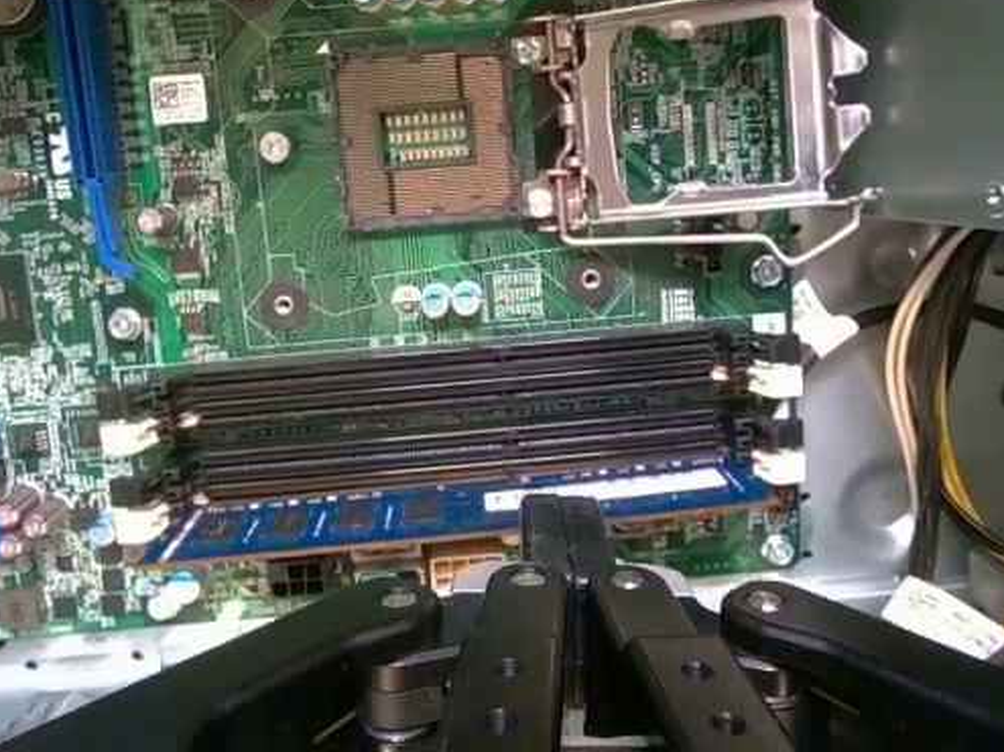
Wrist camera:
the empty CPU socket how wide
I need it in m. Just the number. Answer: 0.04
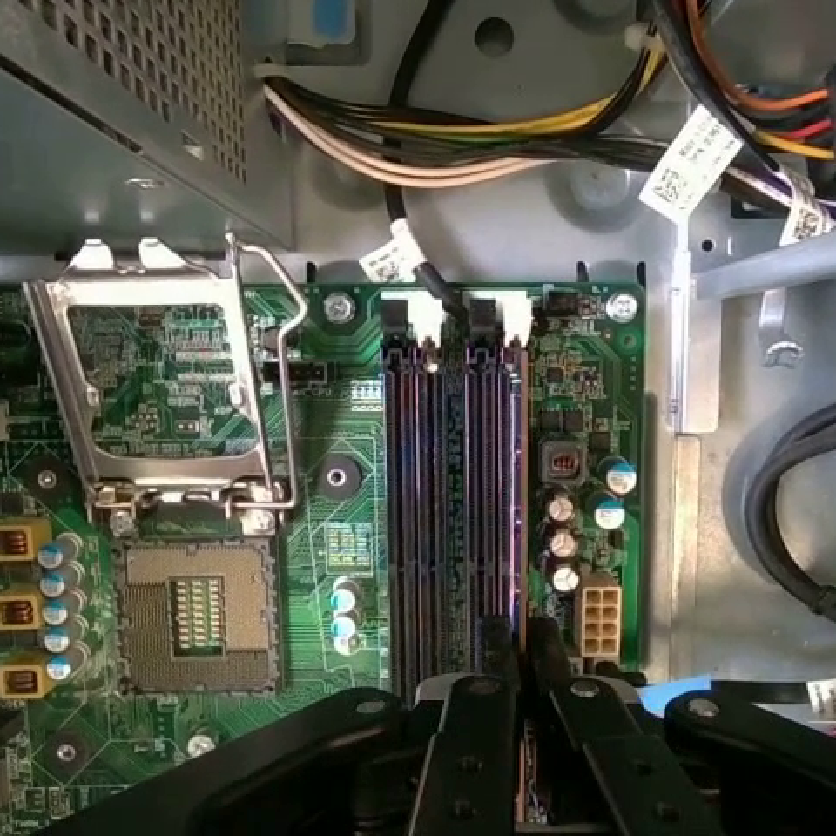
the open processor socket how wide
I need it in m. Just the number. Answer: 0.04
